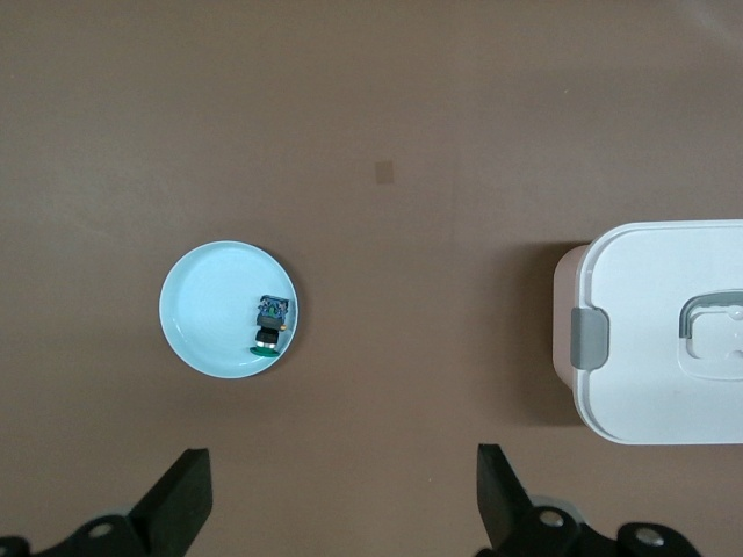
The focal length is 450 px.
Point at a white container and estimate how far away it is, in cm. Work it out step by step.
Location: (648, 337)
Edge pixels: (648, 223), (648, 443)
Apparent size = 443 - 223 = 220 px
Real size ≈ 23.2 cm
Depth = focal length * real size / apparent size = 450 * 23.2 / 220 = 47.5 cm
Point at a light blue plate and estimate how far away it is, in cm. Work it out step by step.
Location: (215, 287)
Edge pixels: (228, 241), (228, 377)
Apparent size = 377 - 241 = 136 px
Real size ≈ 18.3 cm
Depth = focal length * real size / apparent size = 450 * 18.3 / 136 = 60.6 cm
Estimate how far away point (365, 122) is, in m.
0.59
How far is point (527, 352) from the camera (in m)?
0.62
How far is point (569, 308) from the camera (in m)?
0.50
